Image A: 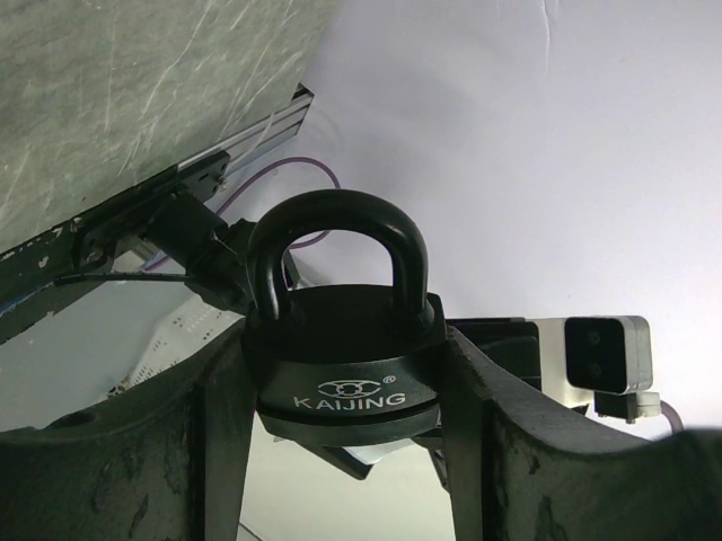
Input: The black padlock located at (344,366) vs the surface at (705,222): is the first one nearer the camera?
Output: yes
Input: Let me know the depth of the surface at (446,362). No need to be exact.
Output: roughly 13cm
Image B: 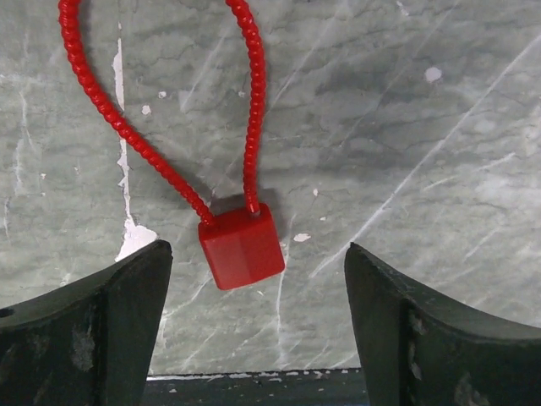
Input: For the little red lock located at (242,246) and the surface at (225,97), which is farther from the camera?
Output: the little red lock located at (242,246)
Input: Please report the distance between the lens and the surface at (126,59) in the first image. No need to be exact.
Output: roughly 32cm
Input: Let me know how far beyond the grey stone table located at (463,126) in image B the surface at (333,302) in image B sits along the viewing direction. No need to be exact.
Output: roughly 7cm
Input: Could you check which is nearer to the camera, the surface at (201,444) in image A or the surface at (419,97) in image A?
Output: the surface at (201,444) in image A
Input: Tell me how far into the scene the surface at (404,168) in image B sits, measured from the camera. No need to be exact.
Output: roughly 17cm
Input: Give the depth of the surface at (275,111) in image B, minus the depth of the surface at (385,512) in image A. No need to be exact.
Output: -109cm
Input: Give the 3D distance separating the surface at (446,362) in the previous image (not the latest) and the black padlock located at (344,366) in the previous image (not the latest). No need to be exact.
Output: roughly 3cm
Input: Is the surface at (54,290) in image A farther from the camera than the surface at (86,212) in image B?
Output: yes
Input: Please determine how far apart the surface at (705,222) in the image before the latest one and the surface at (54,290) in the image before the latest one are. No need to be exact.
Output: roughly 69cm
